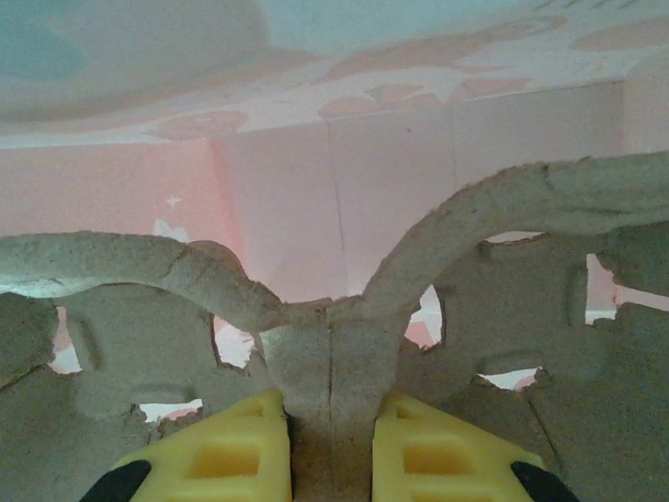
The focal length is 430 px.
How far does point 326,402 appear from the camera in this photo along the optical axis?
3.02 inches

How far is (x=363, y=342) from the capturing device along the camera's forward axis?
76 millimetres

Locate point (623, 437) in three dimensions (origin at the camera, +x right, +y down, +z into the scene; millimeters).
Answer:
(74, 48, 109)

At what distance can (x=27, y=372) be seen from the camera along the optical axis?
0.376 ft

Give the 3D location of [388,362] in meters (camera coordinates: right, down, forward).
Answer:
(0.010, 0.020, 0.077)

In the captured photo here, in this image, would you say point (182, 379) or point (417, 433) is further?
point (182, 379)

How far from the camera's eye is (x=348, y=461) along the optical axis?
79 mm

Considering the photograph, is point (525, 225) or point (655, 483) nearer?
point (525, 225)

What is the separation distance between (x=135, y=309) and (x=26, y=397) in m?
0.04

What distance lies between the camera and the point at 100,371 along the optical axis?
0.361 ft

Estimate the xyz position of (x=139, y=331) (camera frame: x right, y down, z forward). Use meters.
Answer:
(-0.048, 0.020, 0.105)

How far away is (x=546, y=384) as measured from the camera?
0.378 ft

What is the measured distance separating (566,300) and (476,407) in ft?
0.11

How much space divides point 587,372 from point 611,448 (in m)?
0.02

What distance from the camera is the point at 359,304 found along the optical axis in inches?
2.96

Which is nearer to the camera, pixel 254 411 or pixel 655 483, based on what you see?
pixel 254 411

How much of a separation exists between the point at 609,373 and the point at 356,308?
0.08 metres

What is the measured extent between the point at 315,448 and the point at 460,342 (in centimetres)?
4.5

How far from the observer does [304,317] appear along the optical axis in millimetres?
76

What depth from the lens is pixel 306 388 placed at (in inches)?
3.03

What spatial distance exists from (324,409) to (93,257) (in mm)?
47
